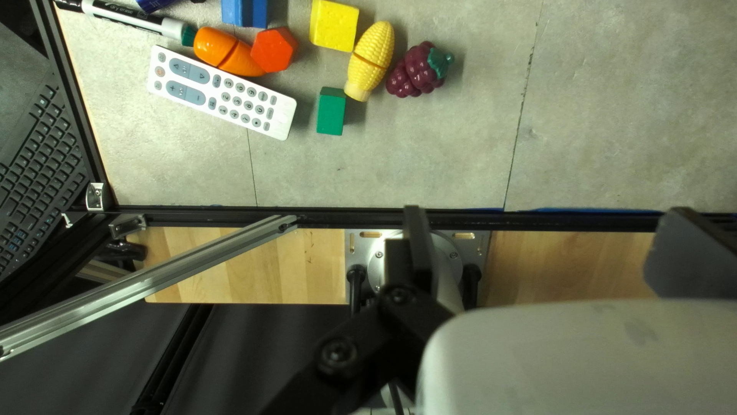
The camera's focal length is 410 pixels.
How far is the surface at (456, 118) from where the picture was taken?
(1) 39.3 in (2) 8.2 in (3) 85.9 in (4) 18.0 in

4

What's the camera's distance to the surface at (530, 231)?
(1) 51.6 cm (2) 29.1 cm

1

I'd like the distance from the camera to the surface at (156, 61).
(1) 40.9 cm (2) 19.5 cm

1

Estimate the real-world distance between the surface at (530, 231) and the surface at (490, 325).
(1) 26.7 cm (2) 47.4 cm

2

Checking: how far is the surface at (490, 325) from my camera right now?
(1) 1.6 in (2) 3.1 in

2

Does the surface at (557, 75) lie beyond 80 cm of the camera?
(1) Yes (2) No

2

